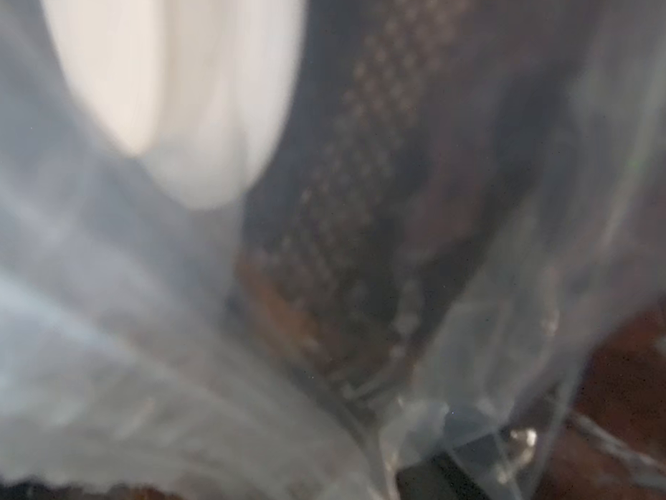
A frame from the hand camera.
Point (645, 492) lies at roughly 98mm from the camera.
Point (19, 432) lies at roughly 135mm from the camera.
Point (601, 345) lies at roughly 99mm from the camera.
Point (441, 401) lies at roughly 122mm from the camera.
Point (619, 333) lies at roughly 97mm from the camera.
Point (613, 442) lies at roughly 99mm from the camera.
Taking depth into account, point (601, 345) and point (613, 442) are 14mm apart.
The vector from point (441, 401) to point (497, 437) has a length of 12mm.
